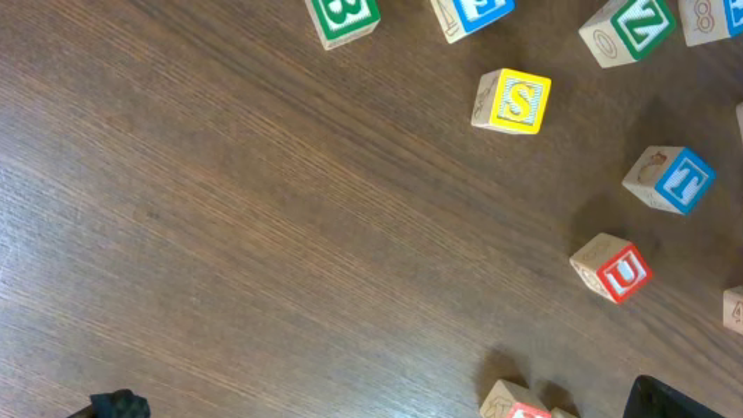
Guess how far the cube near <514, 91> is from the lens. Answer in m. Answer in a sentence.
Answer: It's roughly 0.247 metres from the lens.
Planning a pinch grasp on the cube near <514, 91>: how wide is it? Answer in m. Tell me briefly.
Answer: The cube near <514, 91>: about 0.038 metres.
